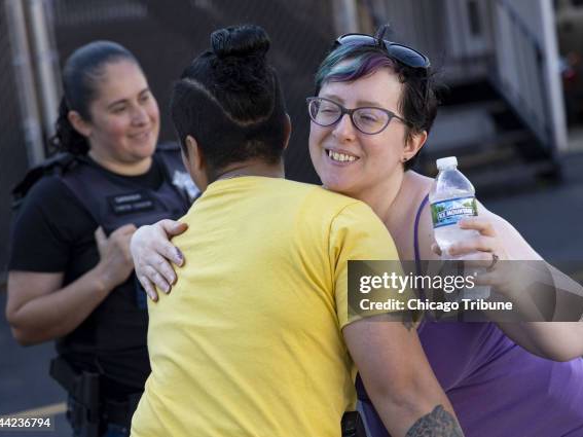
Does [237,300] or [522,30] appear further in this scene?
[522,30]

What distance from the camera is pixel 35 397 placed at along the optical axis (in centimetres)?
646

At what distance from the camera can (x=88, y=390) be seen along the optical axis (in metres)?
3.38

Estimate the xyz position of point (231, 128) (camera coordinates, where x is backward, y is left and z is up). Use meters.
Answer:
(-2.29, 0.14, 0.21)

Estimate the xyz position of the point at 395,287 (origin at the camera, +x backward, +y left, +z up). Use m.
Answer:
(-2.12, -0.22, -0.14)

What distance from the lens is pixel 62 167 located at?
3.60 m

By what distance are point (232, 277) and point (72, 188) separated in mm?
1548

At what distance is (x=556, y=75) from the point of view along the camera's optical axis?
46.5ft

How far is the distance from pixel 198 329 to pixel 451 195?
2.02ft

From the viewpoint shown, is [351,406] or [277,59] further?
[277,59]

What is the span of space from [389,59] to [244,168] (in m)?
0.42

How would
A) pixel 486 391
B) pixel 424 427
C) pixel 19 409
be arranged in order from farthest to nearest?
1. pixel 19 409
2. pixel 486 391
3. pixel 424 427

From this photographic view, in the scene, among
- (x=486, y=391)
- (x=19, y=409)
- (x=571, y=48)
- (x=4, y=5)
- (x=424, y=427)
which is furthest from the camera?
(x=571, y=48)

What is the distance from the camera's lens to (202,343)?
215 cm

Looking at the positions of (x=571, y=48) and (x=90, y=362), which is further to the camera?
(x=571, y=48)

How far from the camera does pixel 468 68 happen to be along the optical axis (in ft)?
48.7

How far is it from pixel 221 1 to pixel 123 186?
725 cm

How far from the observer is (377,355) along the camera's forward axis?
206 cm

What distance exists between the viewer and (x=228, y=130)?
229 centimetres

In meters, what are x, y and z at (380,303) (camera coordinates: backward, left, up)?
(-2.07, -0.18, -0.18)

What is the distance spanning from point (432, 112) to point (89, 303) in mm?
1485

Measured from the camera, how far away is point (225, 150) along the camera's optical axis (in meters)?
2.31

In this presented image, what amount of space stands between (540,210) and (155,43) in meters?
4.44
